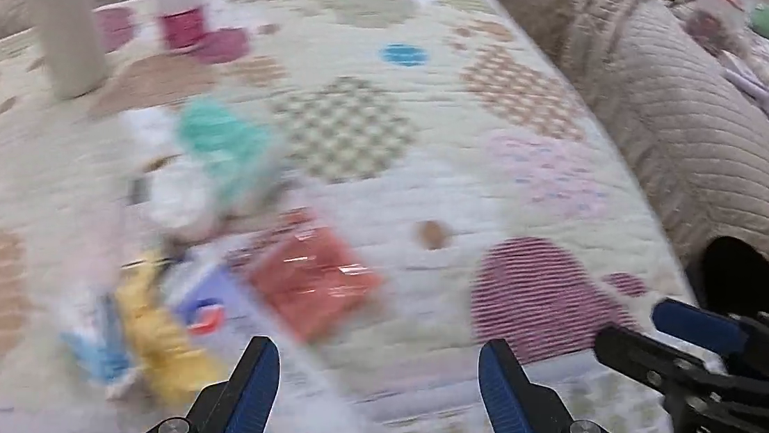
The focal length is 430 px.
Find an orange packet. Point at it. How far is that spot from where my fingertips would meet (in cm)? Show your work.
Where the fingertips would meet: at (377, 357), depth ~ 13.1 cm
Orange packet: at (315, 278), depth ~ 22.4 cm
Forward = object depth - fingertip depth = 22.4 - 13.1 = 9.3 cm
Right of the fingertips ~ -3.3 cm
Down from the fingertips ~ -1.7 cm
Straight-line distance = sqrt(forward**2 + right**2 + down**2) = sqrt(9.3**2 + (-3.3)**2 + (-1.7)**2) = 10.0 cm
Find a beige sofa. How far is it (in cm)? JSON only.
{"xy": [683, 125], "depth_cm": 73.2}
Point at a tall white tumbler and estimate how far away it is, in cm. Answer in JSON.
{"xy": [61, 14], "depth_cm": 24.0}
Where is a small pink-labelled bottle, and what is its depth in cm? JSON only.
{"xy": [179, 0], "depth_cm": 30.7}
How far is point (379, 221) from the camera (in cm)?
26.8
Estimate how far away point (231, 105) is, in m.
0.312
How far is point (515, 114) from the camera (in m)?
0.346
